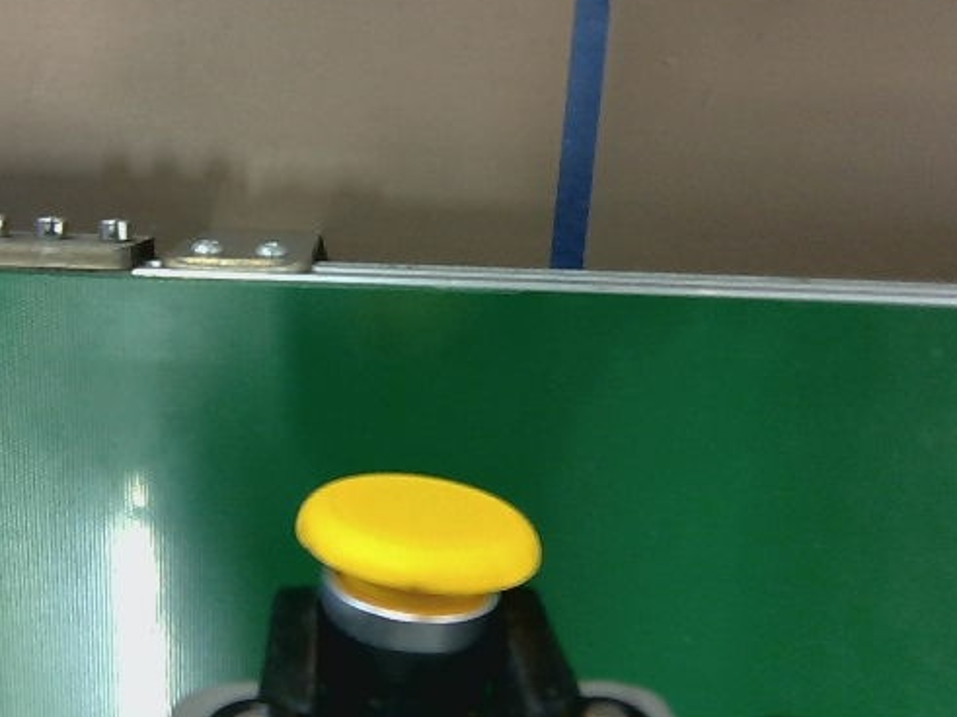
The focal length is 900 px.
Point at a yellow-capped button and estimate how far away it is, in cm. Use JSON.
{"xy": [431, 546], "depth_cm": 14.0}
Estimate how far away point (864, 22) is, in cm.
25.6
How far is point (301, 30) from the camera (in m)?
0.260
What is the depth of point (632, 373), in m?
0.207
